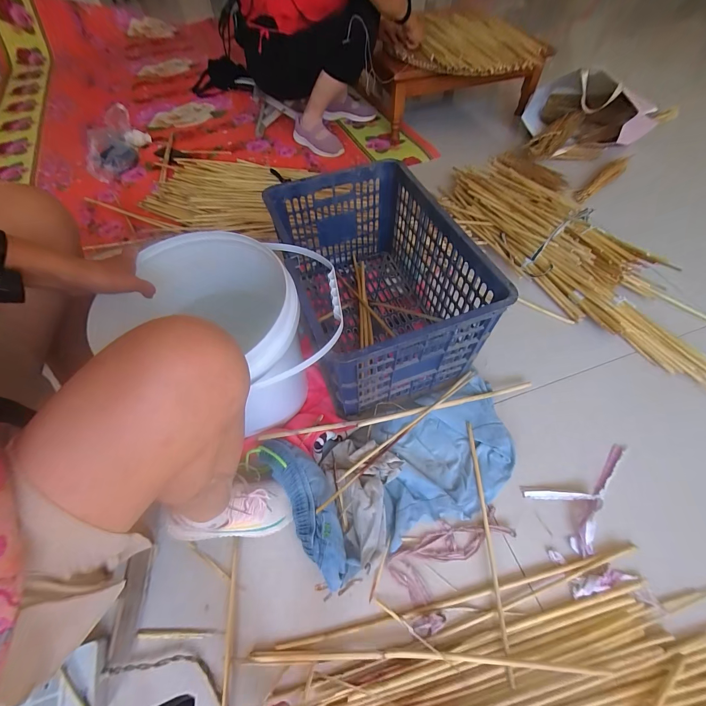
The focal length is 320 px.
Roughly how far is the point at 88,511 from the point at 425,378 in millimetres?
572

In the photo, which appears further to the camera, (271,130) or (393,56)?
(271,130)

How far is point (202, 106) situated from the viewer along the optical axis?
1.535 metres

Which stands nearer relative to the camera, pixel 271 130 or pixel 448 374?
pixel 448 374

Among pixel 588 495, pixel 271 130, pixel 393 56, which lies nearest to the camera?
pixel 588 495

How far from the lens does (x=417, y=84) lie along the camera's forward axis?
49.19 inches

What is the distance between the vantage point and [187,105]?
1.557m

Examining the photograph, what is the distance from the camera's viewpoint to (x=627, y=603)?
0.538 metres

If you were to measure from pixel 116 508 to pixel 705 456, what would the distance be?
1038 millimetres

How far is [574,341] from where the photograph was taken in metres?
0.812

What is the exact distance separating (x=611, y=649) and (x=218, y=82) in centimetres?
249.8

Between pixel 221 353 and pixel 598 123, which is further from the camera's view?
pixel 598 123

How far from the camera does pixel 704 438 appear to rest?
2.284 ft

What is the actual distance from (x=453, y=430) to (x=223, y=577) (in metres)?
0.526

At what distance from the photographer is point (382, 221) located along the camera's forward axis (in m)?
0.905

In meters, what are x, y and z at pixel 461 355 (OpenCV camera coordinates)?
(0.220, 0.005, 0.649)

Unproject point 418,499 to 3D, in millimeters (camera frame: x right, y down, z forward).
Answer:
(128, 288, 630)

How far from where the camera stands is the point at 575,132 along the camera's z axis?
132.1 centimetres

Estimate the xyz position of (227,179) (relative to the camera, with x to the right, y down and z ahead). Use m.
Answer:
(-0.458, -0.630, 1.167)

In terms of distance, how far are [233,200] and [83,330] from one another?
31.17 inches

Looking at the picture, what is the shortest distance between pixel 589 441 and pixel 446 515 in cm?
36.5

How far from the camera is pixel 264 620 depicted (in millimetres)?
545

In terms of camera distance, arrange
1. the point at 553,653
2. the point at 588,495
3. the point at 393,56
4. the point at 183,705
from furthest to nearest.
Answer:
the point at 393,56 → the point at 588,495 → the point at 553,653 → the point at 183,705
